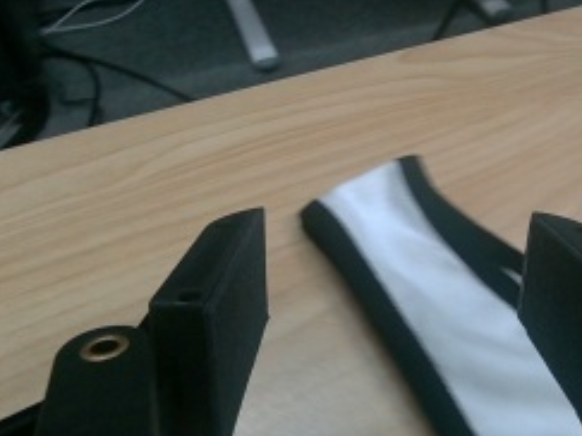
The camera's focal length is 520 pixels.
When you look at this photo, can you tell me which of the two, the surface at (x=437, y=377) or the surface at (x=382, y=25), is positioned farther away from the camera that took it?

surface at (x=382, y=25)

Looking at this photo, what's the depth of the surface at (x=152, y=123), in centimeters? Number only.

23.1

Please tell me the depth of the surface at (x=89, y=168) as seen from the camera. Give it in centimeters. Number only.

21.6

